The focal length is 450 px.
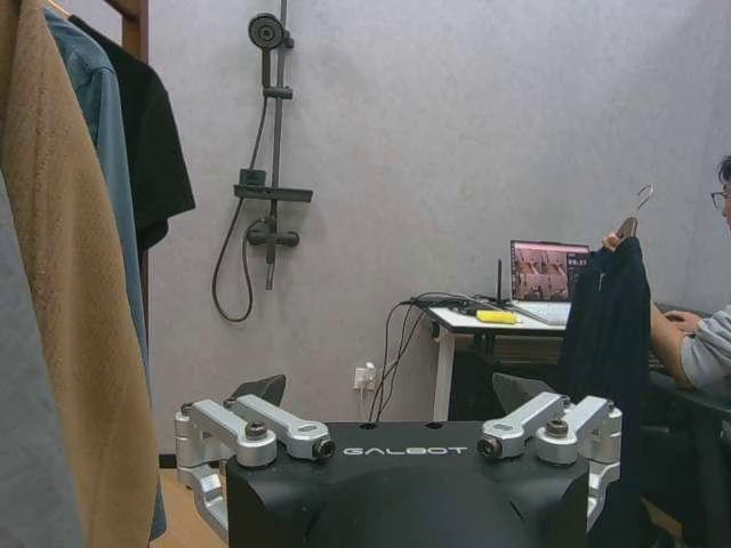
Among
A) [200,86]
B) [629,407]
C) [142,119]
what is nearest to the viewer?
[142,119]

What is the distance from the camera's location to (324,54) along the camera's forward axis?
1689 mm

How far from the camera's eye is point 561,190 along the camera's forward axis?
1884 mm

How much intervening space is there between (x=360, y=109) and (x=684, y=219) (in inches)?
59.48

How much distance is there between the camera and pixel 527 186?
186.2cm

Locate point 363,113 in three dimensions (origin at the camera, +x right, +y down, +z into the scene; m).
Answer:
(-0.012, -0.648, 1.736)

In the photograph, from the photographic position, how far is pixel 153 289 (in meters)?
1.713

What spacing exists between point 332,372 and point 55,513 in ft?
5.058

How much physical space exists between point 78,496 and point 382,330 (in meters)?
1.524

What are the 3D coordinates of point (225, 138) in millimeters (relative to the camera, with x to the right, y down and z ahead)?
(-529, -533, 1679)

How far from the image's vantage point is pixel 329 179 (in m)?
1.751

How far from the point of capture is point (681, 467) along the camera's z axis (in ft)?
3.291

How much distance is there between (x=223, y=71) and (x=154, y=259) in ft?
2.449

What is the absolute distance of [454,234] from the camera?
184.6 centimetres

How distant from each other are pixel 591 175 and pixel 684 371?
1166mm

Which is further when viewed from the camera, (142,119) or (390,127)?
(390,127)

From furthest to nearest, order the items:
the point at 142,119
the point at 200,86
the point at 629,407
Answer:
the point at 200,86, the point at 629,407, the point at 142,119

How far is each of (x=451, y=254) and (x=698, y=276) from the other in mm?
1120

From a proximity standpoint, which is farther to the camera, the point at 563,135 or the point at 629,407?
the point at 563,135

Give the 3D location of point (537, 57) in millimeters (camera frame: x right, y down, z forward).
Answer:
(687, -901, 1797)

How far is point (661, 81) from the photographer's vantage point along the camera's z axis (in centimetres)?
188.1

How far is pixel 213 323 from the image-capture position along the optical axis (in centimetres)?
175.9

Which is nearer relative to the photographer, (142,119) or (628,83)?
(142,119)
